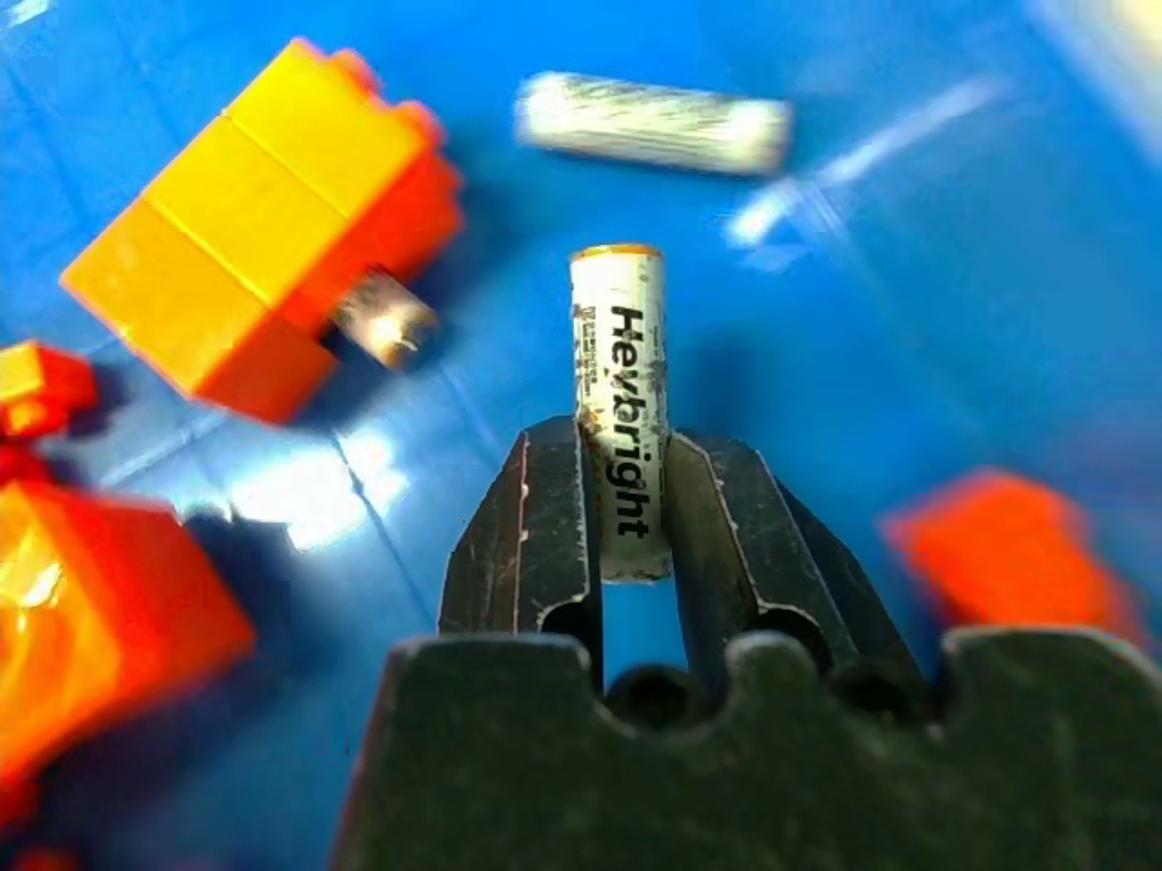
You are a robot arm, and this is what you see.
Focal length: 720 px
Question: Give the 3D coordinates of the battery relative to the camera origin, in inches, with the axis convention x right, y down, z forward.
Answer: 0.3, -0.9, 4.4

